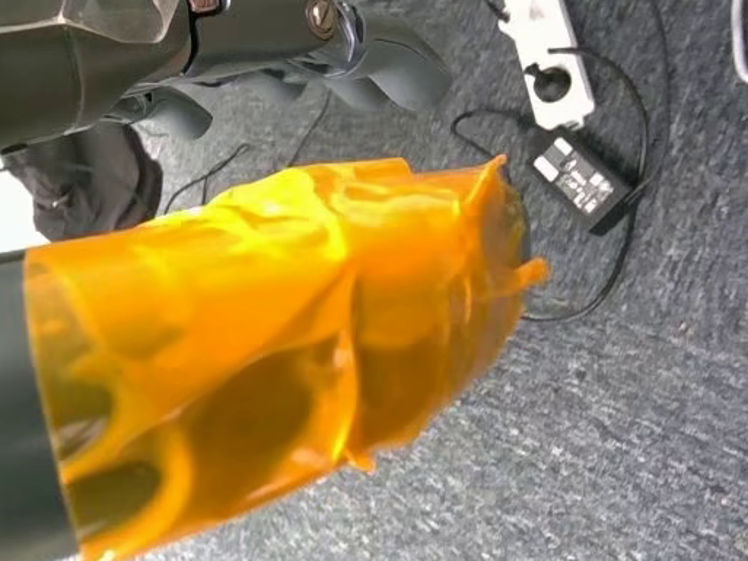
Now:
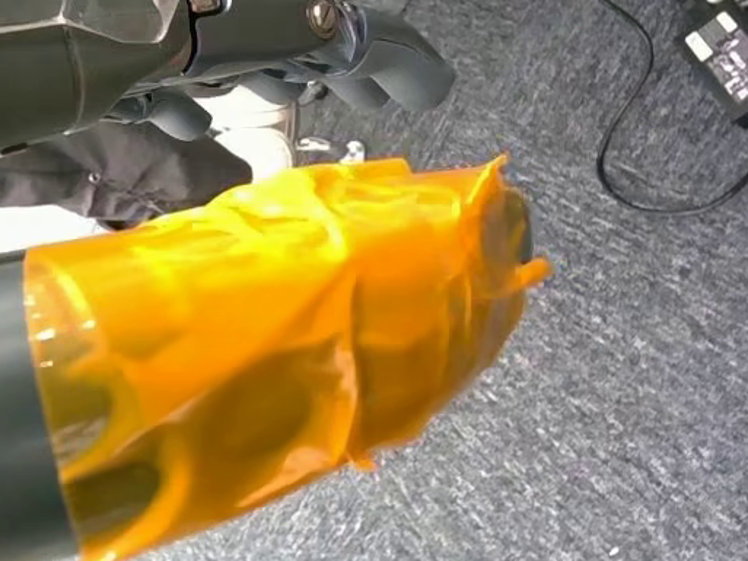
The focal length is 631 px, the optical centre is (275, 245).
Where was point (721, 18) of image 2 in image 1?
[558, 143]
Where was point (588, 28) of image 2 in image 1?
[455, 159]
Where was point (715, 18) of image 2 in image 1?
[553, 143]
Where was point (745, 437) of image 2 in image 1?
[669, 534]
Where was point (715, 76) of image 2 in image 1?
[564, 193]
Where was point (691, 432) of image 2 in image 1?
[621, 535]
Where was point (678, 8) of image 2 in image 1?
[524, 135]
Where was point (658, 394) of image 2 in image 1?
[583, 500]
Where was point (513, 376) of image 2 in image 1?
[450, 501]
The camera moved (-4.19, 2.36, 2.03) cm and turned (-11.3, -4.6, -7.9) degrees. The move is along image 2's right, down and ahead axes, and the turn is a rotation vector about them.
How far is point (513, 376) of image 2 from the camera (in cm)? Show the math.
Same point in image 1: (450, 501)
Lens distortion: small
Without the rotation = (450, 501) rotated by (11.3, 4.6, 7.9) degrees = (466, 393)
Shift in x = 466 − 513 = -47 px
Pixels from centre = 466 − 275 = 191 px
Depth = (focal length × move right − pixels from centre × move ahead) / shift = (631 × (-4.19) − 191 × 2.03) / (-47) = (-2643.89 − 387.73) / (-47) = -3031.62 / (-47) = 64.5 cm
